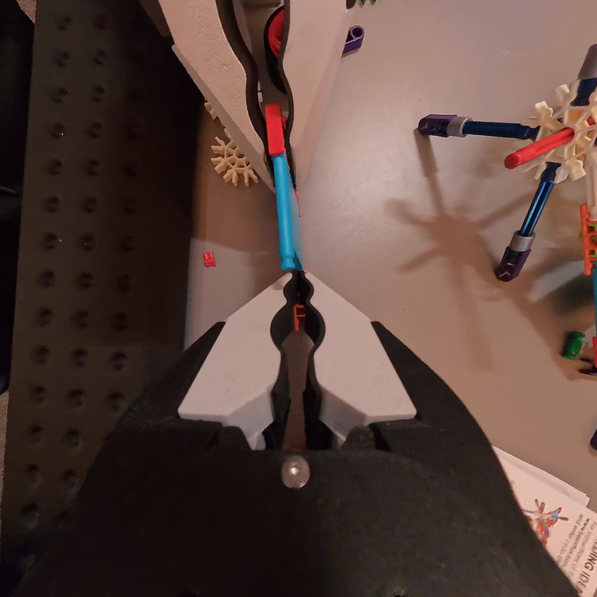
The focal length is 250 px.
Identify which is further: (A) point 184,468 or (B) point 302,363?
(B) point 302,363

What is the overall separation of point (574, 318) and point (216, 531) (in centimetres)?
22.6

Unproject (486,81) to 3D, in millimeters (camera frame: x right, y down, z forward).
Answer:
(125, -144, 166)

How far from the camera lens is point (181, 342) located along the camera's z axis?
0.151m

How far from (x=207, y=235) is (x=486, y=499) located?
0.170 meters

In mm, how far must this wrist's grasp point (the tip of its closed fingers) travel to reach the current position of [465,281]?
108

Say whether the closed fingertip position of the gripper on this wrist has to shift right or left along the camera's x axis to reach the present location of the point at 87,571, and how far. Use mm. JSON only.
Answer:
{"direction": "left", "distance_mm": 32}

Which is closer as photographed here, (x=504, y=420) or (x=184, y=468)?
(x=184, y=468)

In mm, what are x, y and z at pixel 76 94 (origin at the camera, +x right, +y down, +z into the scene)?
(-129, -118, 145)

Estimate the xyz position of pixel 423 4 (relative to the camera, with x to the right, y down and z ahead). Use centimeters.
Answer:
(8.4, -19.7, 16.8)

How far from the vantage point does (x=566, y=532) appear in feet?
0.449

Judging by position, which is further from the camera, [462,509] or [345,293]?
[345,293]

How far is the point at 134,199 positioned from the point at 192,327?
3.21 inches

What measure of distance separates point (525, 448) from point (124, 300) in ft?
0.847

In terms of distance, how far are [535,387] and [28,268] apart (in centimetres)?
31.5

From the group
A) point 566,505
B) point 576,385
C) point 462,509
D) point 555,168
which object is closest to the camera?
point 462,509

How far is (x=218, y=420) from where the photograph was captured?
0.206 ft

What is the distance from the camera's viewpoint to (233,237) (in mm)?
164

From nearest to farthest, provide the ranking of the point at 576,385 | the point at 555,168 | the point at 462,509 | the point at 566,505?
the point at 462,509
the point at 555,168
the point at 566,505
the point at 576,385

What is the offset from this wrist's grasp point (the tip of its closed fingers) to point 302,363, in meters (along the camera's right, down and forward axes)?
(0.002, 0.057, 0.008)

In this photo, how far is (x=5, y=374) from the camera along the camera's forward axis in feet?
0.726

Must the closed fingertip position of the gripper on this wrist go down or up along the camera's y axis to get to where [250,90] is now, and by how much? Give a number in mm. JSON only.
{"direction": "up", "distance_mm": 65}

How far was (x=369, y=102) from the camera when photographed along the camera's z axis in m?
0.167

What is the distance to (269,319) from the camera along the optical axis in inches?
3.76

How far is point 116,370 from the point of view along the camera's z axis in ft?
0.455

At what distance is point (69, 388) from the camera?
0.140m
